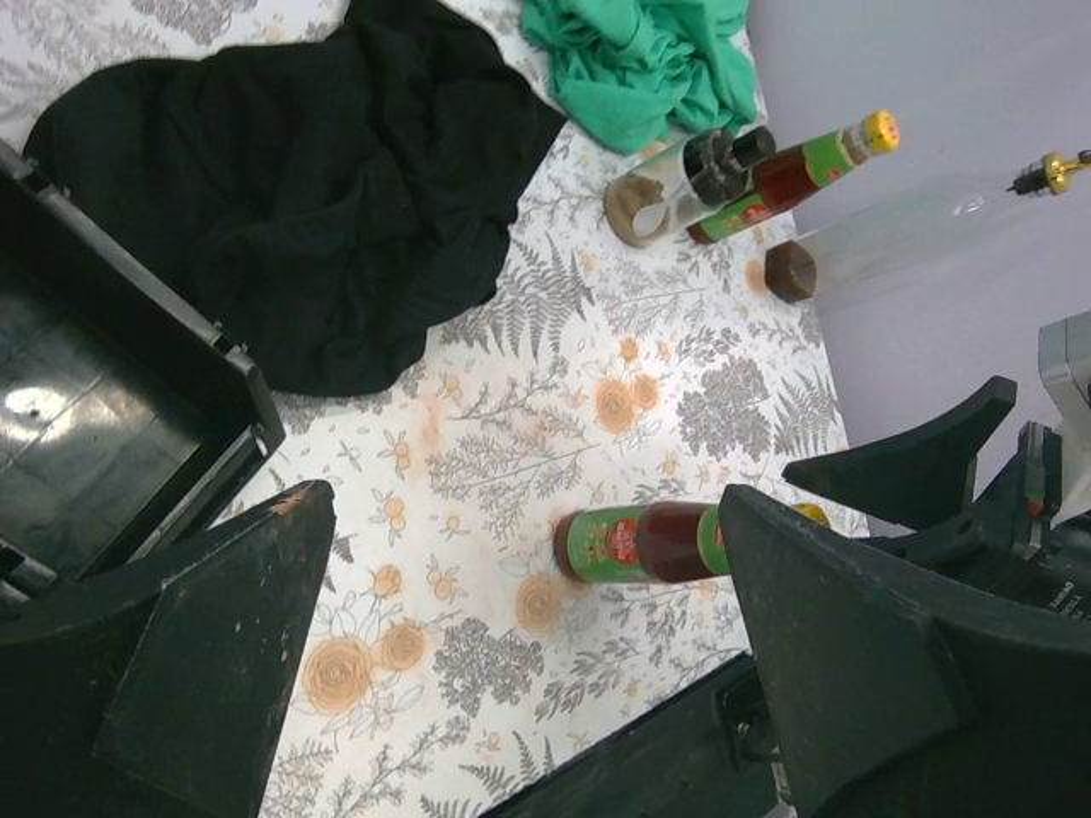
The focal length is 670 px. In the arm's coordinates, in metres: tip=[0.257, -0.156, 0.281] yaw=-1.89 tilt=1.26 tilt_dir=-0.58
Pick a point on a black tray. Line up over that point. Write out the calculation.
Black tray: pixel (138, 418)
Going straight down, the gripper lands at: (212, 561)
Offset right in the image ≈ -0.045 m
Offset up in the image ≈ 0.067 m
Image right, in the arm's axes = (cos(yaw), sin(yaw)) = (cos(-1.89), sin(-1.89)) = (-0.314, -0.949)
Image up, in the arm's axes = (-sin(yaw), cos(yaw)) = (0.949, -0.314)
Move = offset right × image right + offset up × image up = -0.045 × (-0.314, -0.949) + 0.067 × (0.949, -0.314) = (0.078, 0.022) m
New position = tip + move = (0.257, -0.156) + (0.078, 0.022) = (0.335, -0.134) m
Length of the move = √(0.078² + 0.022²) = 0.081 m
Lined up already (within 0.02 m)? 0.081 ≥ 0.02, so no
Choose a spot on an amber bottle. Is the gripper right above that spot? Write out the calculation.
Amber bottle: pixel (660, 541)
Going straight down, the gripper lands at: (212, 561)
Offset right in the image ≈ 0.224 m
Offset up in the image ≈ 0.018 m
Image right, in the arm's axes = (cos(yaw), sin(yaw)) = (cos(-1.89), sin(-1.89)) = (-0.314, -0.949)
Image up, in the arm's axes = (-sin(yaw), cos(yaw)) = (0.949, -0.314)
Move = offset right × image right + offset up × image up = 0.224 × (-0.314, -0.949) + 0.018 × (0.949, -0.314) = (-0.053, -0.218) m
New position = tip + move = (0.257, -0.156) + (-0.053, -0.218) = (0.204, -0.374) m
Length of the move = √((-0.053)² + (-0.218)²) = 0.224 m
Lined up (within 0.02 m)? 0.224 ≥ 0.02, so no
